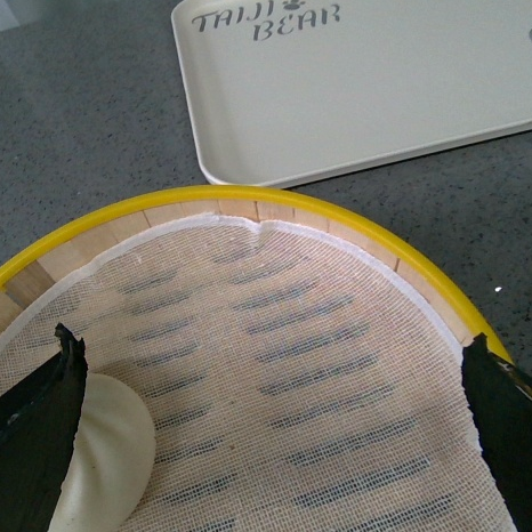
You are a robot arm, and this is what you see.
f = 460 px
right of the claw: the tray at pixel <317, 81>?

yes

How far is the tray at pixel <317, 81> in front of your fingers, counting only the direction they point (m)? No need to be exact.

about 0.29 m

